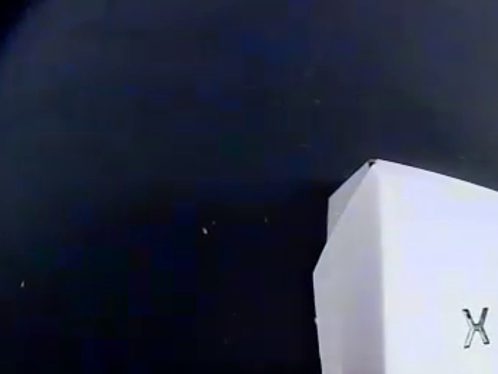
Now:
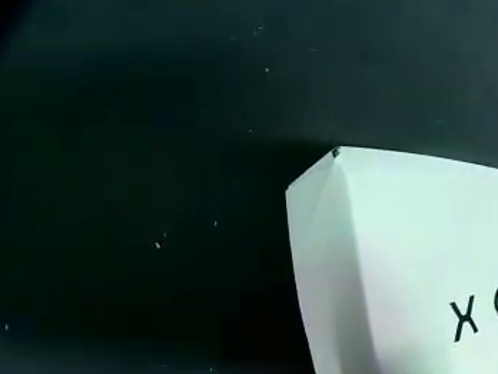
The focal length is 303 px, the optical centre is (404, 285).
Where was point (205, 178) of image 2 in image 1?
[254, 178]
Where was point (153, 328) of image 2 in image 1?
[176, 320]
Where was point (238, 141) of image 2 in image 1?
[286, 151]
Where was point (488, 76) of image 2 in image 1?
[496, 121]
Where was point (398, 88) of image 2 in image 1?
[422, 125]
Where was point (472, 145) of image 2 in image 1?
[495, 179]
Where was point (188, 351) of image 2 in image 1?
[210, 355]
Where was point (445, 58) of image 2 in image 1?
[457, 104]
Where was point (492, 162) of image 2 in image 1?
out of view
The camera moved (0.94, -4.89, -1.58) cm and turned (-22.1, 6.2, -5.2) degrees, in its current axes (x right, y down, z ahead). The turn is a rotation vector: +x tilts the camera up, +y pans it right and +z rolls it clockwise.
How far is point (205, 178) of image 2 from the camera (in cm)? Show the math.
In image 1: (254, 178)
Lens distortion: too large to triangulate
Depth ≈ 9.7 cm
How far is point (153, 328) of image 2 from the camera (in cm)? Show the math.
In image 1: (176, 320)
Lens distortion: too large to triangulate
Depth ≈ 9.8 cm
